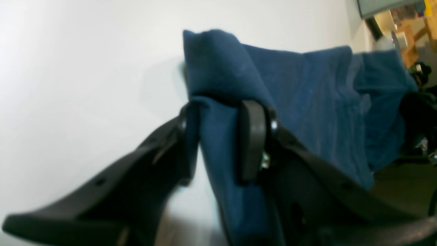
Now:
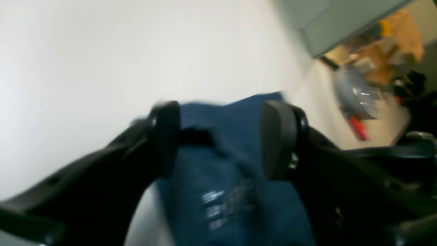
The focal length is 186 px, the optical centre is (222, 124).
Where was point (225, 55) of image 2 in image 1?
out of view
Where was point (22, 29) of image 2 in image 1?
out of view
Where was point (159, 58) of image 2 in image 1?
out of view
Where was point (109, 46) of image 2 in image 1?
out of view
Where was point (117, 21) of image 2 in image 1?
out of view
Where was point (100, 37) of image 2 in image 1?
out of view
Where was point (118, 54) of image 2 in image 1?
out of view
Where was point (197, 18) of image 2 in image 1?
out of view
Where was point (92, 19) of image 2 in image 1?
out of view
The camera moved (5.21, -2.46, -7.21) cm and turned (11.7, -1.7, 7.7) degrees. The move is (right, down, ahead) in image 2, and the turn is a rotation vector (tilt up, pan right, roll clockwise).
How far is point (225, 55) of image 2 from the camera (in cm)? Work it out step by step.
In image 1: out of view, so can't triangulate
Depth by eye: about 31.2 cm
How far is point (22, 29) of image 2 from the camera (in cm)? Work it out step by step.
In image 1: out of view, so can't triangulate
Depth by eye: about 16.7 cm
